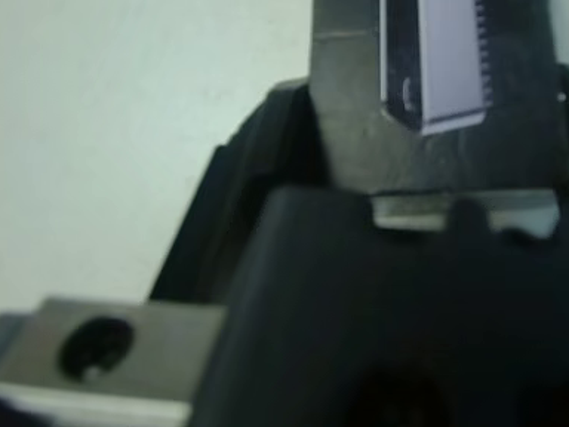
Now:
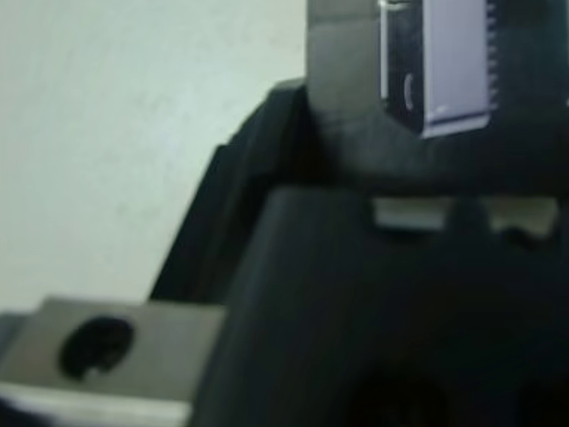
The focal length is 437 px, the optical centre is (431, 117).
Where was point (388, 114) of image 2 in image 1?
moved
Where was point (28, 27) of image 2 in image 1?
[108, 31]
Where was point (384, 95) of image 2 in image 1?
moved
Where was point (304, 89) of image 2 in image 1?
on the gripper
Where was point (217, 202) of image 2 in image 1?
on the gripper
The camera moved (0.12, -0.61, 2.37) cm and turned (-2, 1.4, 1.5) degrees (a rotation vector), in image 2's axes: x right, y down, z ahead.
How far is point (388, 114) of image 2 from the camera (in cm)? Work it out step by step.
Match in image 1: it moved, so can't triangulate
Estimated depth ~ 9.3 cm
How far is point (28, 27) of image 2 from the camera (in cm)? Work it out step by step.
Match in image 1: (108, 31)
Lens distortion: too large to triangulate
Estimated depth ~ 13.8 cm
